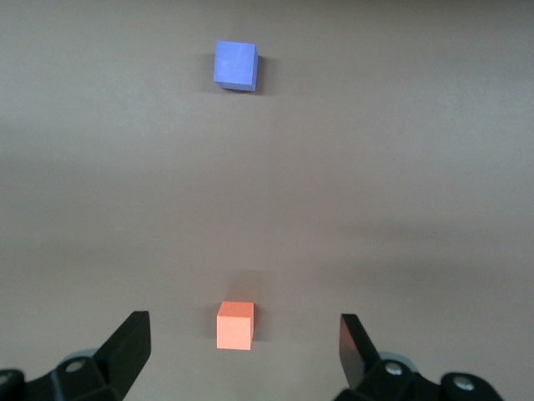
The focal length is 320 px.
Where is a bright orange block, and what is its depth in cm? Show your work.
Pixel: (235, 325)
Endpoints: (235, 302), (235, 349)
Apparent size = 349 - 302 = 47 px
Real size: about 8.3 cm
Depth = focal length * real size / apparent size = 320 * 8.3 / 47 = 56.5 cm
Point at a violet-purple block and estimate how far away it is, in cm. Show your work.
Pixel: (235, 64)
Endpoints: (214, 64), (257, 68)
Apparent size = sqrt((257 - 214)^2 + (68 - 64)^2) = 43 px
Real size: about 6.6 cm
Depth = focal length * real size / apparent size = 320 * 6.6 / 43 = 49.1 cm
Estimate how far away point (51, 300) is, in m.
0.636
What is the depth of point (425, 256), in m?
0.592
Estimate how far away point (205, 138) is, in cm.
57.1
